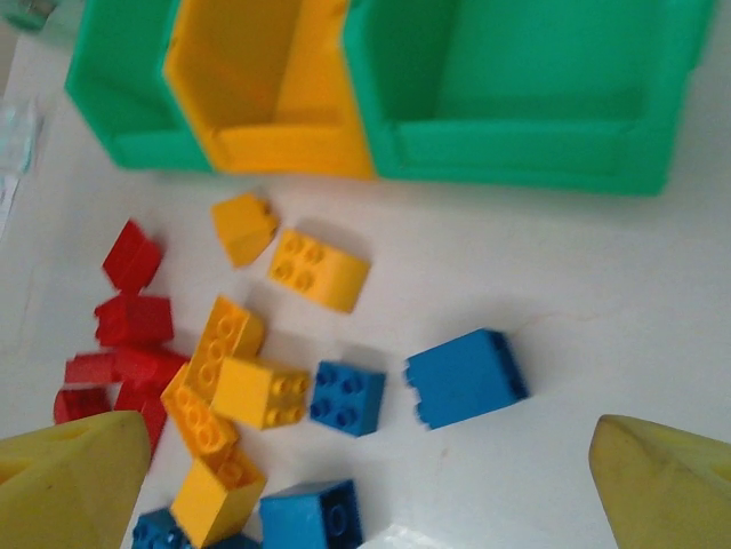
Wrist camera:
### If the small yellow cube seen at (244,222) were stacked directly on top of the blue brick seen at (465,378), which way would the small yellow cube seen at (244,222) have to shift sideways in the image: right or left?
right

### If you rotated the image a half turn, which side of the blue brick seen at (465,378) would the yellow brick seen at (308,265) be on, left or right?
right

